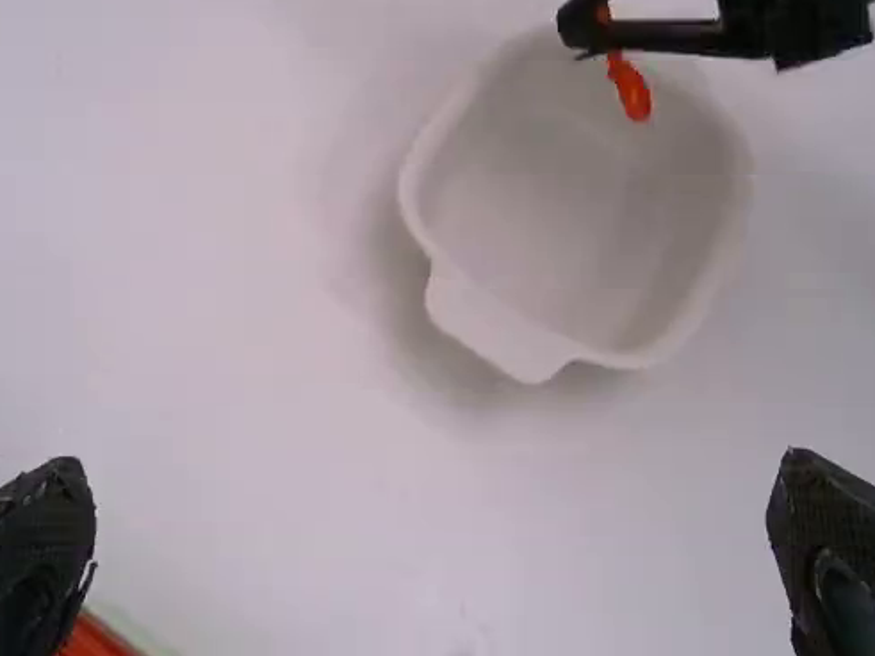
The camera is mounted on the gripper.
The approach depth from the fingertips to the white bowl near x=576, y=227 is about 249 mm.
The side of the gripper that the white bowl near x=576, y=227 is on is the right.
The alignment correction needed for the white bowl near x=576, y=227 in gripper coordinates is 73 mm to the right and 78 mm down.
